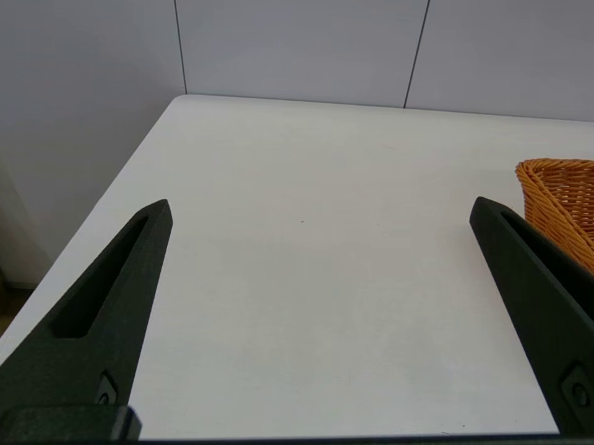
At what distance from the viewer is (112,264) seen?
93 mm

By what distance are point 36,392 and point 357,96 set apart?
70.9 centimetres

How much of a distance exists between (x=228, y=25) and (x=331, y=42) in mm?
169

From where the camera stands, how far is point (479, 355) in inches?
13.14

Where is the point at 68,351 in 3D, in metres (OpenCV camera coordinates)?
(-0.040, 0.023, 0.069)

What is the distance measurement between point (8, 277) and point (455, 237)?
116.6 cm

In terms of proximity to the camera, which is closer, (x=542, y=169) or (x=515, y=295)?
(x=515, y=295)

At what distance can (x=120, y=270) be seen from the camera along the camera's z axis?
0.09 metres

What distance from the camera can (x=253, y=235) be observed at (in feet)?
1.41

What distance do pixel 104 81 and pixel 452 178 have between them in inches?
23.99

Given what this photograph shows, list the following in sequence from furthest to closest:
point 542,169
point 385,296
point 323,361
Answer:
point 542,169 → point 385,296 → point 323,361

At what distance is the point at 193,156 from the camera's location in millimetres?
546

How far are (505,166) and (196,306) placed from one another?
0.48m

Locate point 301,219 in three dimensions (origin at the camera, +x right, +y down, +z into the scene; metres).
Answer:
(0.005, -0.003, 0.457)

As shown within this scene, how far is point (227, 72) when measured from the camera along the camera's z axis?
69.0 centimetres

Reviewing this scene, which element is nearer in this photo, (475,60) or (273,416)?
(273,416)

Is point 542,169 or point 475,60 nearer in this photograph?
point 542,169

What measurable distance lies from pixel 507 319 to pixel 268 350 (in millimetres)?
222

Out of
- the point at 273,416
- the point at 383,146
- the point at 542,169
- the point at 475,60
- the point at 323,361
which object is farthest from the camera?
the point at 475,60

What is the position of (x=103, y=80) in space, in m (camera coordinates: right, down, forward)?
(-0.345, -0.253, 0.710)

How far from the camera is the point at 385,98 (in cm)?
71.0

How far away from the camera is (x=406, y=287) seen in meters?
0.39

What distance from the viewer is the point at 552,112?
71.7cm
